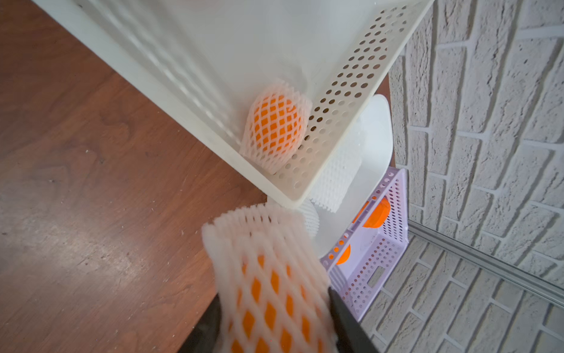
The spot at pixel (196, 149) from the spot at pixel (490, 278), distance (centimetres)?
~83 cm.
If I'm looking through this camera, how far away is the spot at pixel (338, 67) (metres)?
~0.30 m.
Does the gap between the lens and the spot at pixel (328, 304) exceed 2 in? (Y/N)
Y.
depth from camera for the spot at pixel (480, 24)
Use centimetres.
~31 cm.
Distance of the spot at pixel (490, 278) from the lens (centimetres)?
~58 cm.
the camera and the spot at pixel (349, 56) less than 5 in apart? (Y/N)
N.
